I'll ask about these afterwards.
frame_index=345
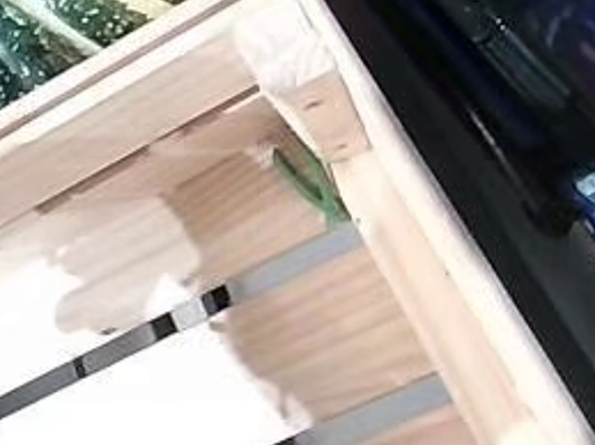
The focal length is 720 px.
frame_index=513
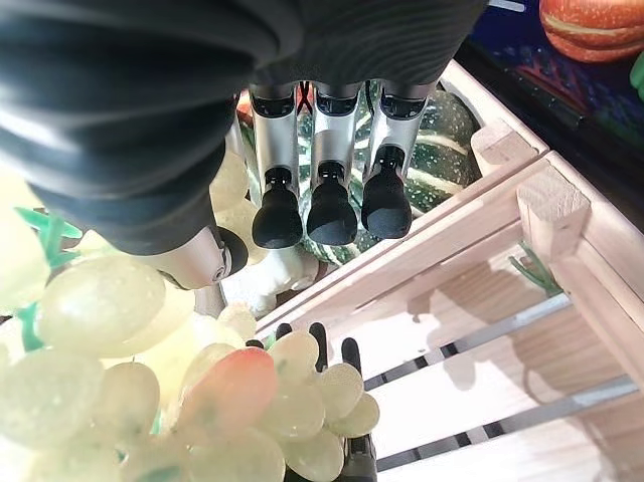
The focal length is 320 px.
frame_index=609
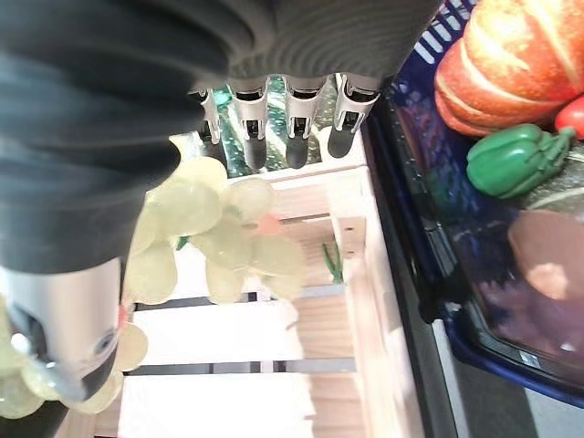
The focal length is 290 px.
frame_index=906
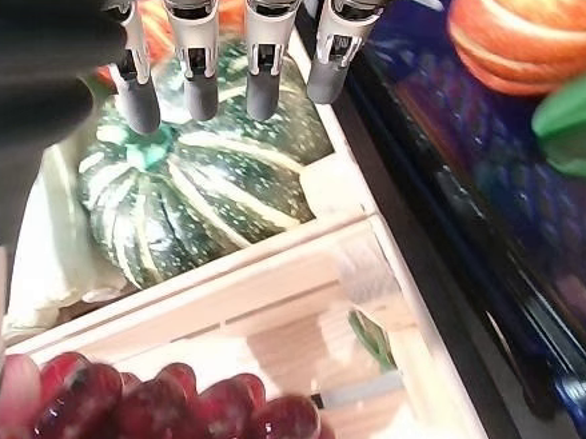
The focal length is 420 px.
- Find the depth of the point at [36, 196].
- roughly 30.3 cm
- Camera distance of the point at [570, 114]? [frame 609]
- roughly 27.4 cm
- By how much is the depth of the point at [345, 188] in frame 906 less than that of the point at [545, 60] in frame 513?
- 10.8 cm
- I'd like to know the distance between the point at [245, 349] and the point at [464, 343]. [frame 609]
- roughly 20.3 cm
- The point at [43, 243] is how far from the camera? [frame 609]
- roughly 4.7 cm
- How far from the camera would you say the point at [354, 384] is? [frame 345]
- roughly 35.2 cm
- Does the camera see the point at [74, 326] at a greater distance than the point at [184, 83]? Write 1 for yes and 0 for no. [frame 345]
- 1
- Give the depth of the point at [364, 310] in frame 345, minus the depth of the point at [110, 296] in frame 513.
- 28.5 cm
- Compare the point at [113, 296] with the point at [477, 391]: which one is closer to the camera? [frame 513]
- the point at [113, 296]
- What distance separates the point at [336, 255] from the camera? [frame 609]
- roughly 31.1 cm
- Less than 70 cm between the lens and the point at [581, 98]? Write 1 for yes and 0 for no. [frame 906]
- 1
